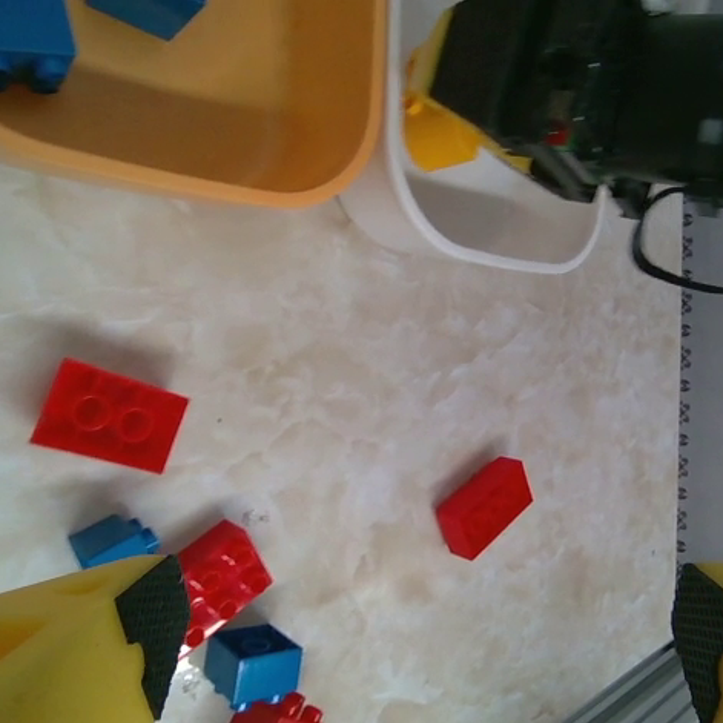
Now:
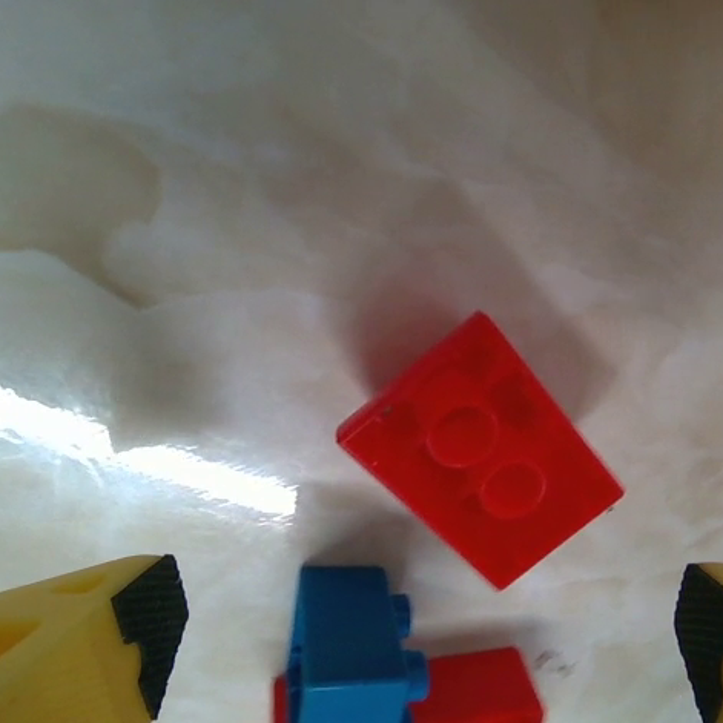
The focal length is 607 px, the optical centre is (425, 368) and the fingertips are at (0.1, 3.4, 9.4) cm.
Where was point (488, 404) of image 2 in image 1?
[97, 394]
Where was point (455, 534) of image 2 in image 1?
[121, 459]
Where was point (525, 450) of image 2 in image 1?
[127, 404]
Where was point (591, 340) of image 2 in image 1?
[146, 347]
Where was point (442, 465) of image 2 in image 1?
[91, 430]
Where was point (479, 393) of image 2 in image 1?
[86, 391]
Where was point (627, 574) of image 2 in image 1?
[257, 449]
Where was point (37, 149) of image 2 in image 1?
out of view
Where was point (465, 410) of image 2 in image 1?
[86, 402]
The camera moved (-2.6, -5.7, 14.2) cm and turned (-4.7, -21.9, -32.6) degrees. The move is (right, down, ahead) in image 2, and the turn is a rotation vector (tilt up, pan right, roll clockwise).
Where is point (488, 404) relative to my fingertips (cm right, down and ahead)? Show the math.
In image 1: (97, 394)
Lens distortion: small
With the camera's turn undone = (97, 394) rotated by (4.7, 21.9, 32.6) degrees = (389, 244)
Shift in y = 244 - 404 = -160 px
Pixels from centre = 244 - 368 = -124 px
Depth = (focal length × move down - pixels from centre × move ahead) / shift = (607 × (-5.7) - (-124) × 14.2) / (-160) = (-3459.9 - (-1760.8)) / (-160) = -1699.1 / (-160) = 10.6 cm
Right of the camera = (x - centre x) × depth / focal length = (488 - 425) × 10.6 / 607 = 1.1 cm
Down from the camera = (y - centre y) × depth / focal length = (404 - 368) × 10.6 / 607 = 0.6 cm
From the fingertips = (right, down, depth) - fingertips = (1.1, 0.6, 10.6) - (0.1, 3.4, 9.4) = (1.0, -2.8, 1.2) cm
Would closing now pinch that exact spot? no
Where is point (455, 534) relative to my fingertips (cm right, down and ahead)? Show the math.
In image 1: (121, 459)
Lens distortion: small
With the camera's turn undone = (121, 459) rotated by (4.7, 21.9, 32.6) degrees = (377, 305)
Shift in y = 305 - 534 = -229 px
Pixels from centre = 305 - 368 = -63 px
Depth = (focal length × move down - pixels from centre × move ahead) / shift = (607 × (-5.7) - (-63) × 14.2) / (-229) = (-3459.9 - (-894.6)) / (-229) = -2565.3 / (-229) = 11.2 cm
Right of the camera = (x - centre x) × depth / focal length = (455 - 425) × 11.2 / 607 = 0.6 cm
Down from the camera = (y - centre y) × depth / focal length = (534 - 368) × 11.2 / 607 = 3.1 cm
From the fingertips = (right, down, depth) - fingertips = (0.6, 3.1, 11.2) - (0.1, 3.4, 9.4) = (0.5, -0.3, 1.8) cm
Would closing now pinch that exact spot? no
